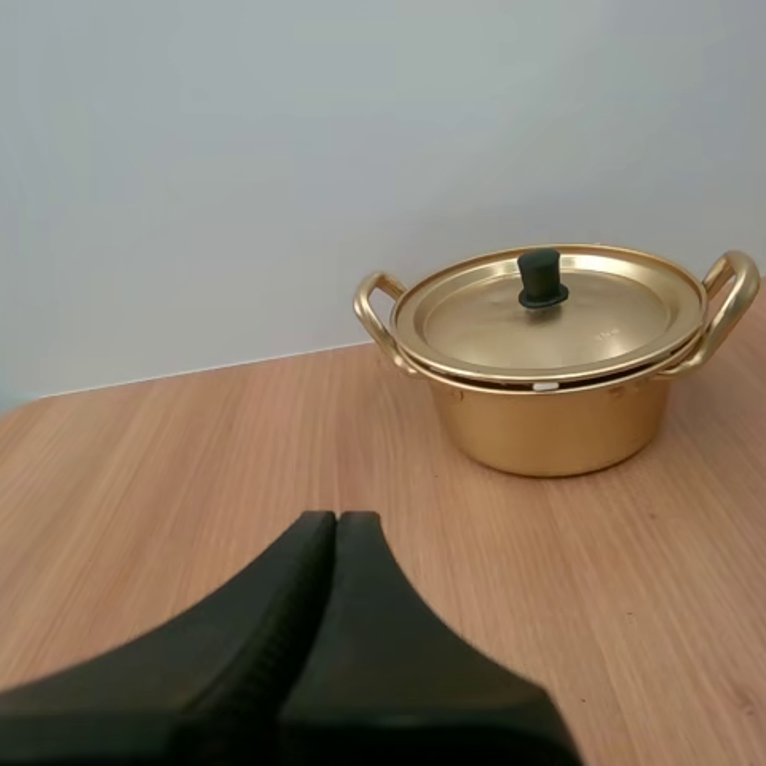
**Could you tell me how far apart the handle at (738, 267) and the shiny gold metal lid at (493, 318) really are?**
4.7 inches

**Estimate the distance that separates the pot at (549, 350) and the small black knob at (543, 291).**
1.8 inches

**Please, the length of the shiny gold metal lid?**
6.5 inches

